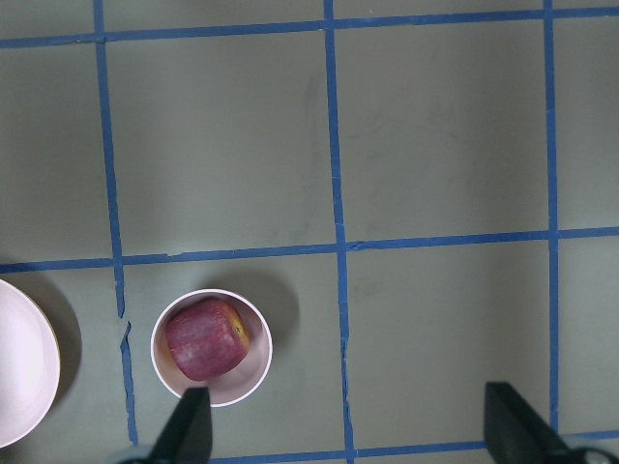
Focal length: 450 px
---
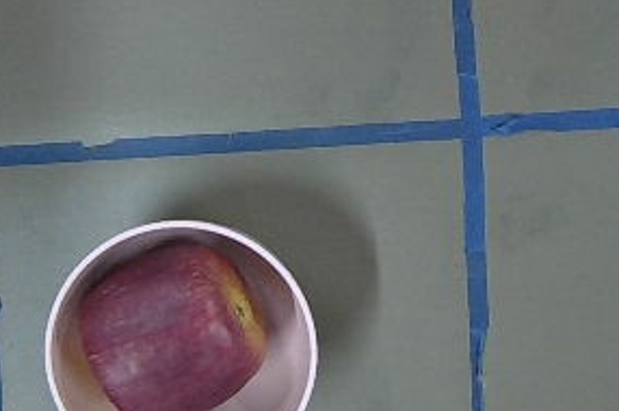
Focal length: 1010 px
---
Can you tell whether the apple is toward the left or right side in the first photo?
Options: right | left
left

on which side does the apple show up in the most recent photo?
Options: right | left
left

